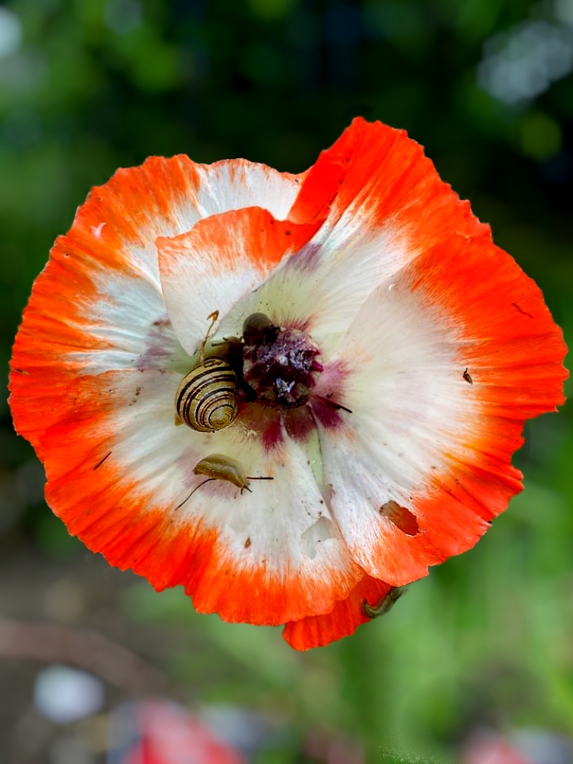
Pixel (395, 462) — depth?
24.0 centimetres.
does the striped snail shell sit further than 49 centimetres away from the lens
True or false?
False.
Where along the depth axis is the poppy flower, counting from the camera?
24.2 centimetres.
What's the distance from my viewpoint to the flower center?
23.8 centimetres.
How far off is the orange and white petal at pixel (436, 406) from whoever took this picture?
23.6 centimetres.
